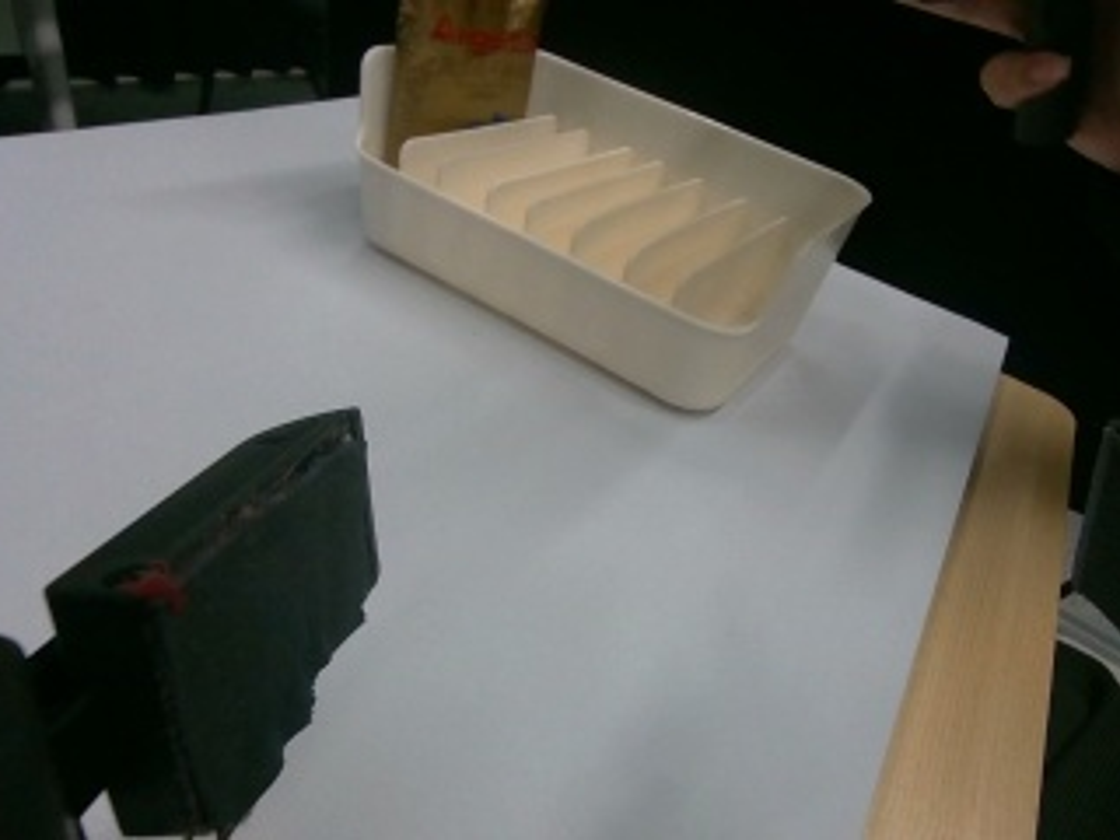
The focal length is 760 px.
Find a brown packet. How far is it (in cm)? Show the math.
Location: (467, 40)
Endpoints: (392, 75), (525, 87)
Span in pixels = sqrt((525 - 392)^2 + (87 - 75)^2) = 134 px
True span: about 7.2 cm
Distance = focal length * true span / span in pixels = 760 * 7.2 / 134 = 40.8 cm
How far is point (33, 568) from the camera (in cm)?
20.4
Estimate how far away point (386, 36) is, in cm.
137.4
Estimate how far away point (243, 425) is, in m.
0.268
